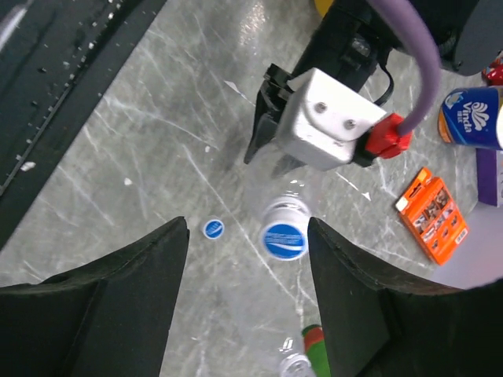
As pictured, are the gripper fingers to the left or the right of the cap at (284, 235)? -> left
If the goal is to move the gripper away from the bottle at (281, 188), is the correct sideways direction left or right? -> left
